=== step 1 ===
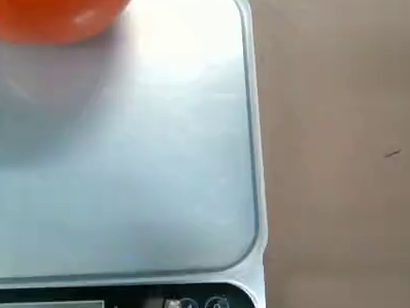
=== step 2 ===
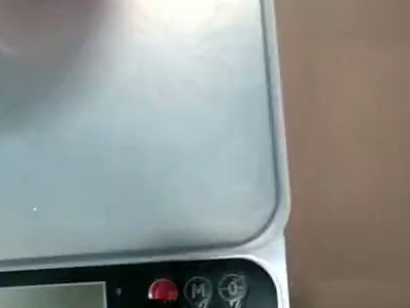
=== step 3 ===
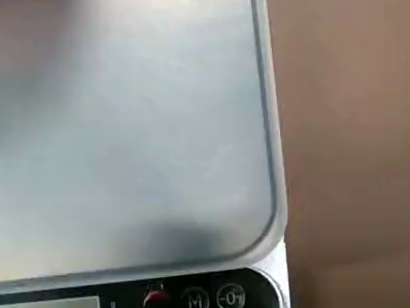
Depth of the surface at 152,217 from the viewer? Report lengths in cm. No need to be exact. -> That's 14 cm.
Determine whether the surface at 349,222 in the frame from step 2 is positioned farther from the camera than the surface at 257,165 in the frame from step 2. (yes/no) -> Yes
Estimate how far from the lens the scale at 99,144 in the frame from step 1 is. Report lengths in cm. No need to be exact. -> Somewhere near 18 cm.
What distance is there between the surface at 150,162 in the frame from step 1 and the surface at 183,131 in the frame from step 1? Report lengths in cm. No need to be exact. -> I get 2 cm.
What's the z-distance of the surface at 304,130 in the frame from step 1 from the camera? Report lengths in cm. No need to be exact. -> 23 cm or so.
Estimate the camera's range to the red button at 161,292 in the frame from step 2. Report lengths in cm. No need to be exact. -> I'd say 16 cm.
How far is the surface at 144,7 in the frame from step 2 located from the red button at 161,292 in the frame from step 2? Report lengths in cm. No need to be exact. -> That's roughly 11 cm.
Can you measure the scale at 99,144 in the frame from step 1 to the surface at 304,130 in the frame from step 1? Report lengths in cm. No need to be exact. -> About 12 cm apart.
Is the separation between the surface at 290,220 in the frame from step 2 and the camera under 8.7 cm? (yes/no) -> No
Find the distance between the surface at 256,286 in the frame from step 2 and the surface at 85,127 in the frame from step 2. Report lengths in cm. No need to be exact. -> roughly 9 cm
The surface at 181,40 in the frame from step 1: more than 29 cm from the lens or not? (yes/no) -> No
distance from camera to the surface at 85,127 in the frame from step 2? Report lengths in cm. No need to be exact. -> Its depth is about 15 cm.
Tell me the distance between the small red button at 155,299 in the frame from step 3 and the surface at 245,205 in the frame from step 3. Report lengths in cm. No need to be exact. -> Approximately 5 cm.
